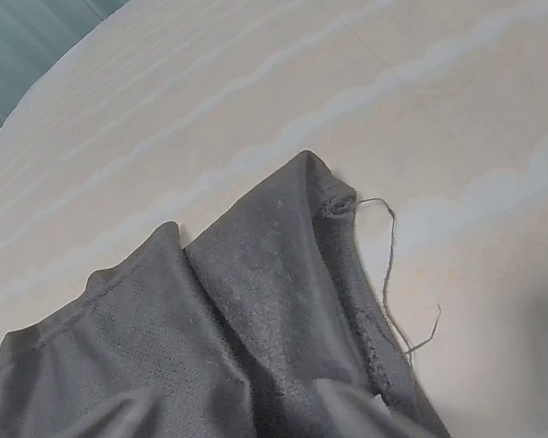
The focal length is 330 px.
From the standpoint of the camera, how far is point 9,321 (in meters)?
0.204

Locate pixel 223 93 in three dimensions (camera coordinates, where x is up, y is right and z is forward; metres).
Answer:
(0.088, -0.034, 0.219)

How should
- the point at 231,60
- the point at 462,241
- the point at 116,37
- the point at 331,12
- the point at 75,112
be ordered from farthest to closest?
the point at 116,37
the point at 75,112
the point at 231,60
the point at 331,12
the point at 462,241

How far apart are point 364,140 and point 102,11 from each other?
61.57 inches

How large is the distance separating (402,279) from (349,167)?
0.174ft

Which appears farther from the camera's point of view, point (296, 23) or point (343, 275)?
point (296, 23)

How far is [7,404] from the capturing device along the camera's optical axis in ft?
0.456

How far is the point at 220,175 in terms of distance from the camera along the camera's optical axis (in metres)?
0.173

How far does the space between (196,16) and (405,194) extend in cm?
37.8

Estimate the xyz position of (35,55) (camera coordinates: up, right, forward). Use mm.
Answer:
(821, -1152, 1255)

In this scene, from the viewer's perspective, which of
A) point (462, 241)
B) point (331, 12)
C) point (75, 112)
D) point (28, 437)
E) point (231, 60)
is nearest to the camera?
point (462, 241)

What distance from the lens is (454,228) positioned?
10.4 centimetres

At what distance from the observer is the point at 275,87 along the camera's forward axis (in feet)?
0.633

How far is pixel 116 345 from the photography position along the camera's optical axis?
0.134 meters

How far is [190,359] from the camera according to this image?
4.50 inches

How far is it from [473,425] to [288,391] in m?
0.054

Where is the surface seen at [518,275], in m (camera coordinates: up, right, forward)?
(-0.016, 0.074, 0.088)

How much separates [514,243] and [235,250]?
0.099 metres

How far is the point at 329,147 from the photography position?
0.481 feet

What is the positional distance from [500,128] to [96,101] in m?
0.432

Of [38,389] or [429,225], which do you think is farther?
[38,389]

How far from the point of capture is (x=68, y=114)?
1.413 feet

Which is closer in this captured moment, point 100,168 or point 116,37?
point 100,168
